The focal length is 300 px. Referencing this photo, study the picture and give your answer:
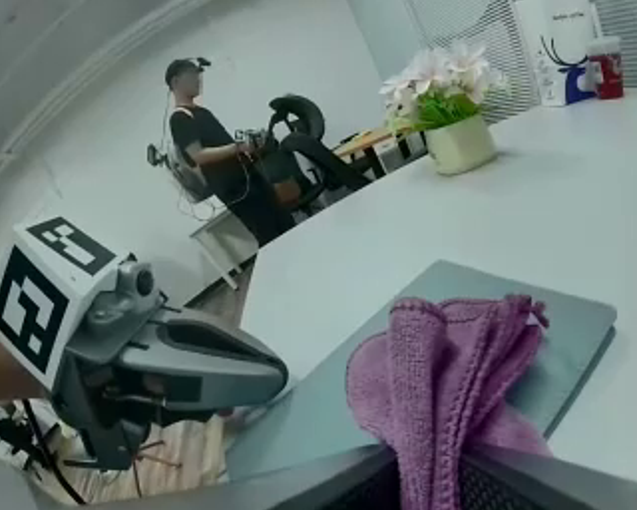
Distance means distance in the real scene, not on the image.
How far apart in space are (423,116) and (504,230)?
0.953 ft

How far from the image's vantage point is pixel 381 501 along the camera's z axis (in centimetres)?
7.4

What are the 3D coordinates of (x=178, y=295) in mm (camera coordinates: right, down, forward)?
(-1801, 471, 3936)

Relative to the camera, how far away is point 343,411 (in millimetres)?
164

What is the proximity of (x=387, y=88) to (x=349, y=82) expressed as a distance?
133.36 inches

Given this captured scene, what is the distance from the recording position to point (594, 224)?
175 millimetres

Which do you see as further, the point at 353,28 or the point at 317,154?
the point at 353,28

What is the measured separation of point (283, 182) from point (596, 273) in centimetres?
341.8

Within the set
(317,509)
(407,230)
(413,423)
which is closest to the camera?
(317,509)

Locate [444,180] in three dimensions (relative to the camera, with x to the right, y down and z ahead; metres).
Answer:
(0.196, -0.127, 0.456)

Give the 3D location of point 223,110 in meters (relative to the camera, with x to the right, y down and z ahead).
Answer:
(-1.104, -1.586, 3.416)

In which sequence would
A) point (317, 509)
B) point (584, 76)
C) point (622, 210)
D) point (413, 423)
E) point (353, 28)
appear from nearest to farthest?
point (317, 509) < point (413, 423) < point (622, 210) < point (584, 76) < point (353, 28)

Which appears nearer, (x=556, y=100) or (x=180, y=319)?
(x=180, y=319)

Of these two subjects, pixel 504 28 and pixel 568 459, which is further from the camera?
pixel 504 28

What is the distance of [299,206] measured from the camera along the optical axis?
349.0cm

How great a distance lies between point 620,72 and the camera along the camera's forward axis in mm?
407

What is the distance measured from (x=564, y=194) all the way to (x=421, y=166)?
0.393 m

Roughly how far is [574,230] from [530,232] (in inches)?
1.54

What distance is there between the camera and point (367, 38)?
126.97 inches

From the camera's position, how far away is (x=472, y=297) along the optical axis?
17.7 centimetres

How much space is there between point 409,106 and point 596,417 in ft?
1.562

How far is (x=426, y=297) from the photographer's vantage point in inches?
8.16

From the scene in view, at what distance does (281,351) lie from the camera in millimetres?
284
